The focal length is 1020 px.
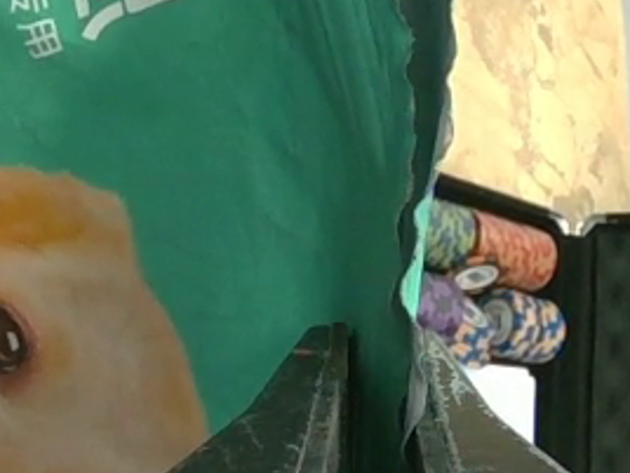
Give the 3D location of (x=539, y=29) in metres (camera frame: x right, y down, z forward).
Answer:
(0.160, -0.146, 0.712)

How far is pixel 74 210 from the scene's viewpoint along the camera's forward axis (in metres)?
0.17

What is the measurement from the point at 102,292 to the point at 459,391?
7.7 centimetres

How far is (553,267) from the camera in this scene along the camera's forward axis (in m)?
0.63

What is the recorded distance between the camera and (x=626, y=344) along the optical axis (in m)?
0.62

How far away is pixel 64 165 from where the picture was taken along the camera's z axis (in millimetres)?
174

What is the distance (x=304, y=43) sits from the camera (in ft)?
0.47

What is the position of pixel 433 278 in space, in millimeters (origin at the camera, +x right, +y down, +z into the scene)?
(67, 23, 569)

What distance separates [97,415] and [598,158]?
2.022 feet

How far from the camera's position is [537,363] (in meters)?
0.62

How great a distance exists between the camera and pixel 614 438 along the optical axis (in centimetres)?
61.6

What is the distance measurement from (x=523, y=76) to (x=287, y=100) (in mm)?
575

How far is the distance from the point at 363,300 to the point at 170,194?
0.142ft

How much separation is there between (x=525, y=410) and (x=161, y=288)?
1.585ft

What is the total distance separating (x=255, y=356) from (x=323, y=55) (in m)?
0.05

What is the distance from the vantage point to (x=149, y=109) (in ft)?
0.54

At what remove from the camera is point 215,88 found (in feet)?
0.52

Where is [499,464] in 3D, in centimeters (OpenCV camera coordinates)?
(1.7, 2.1, 9.3)
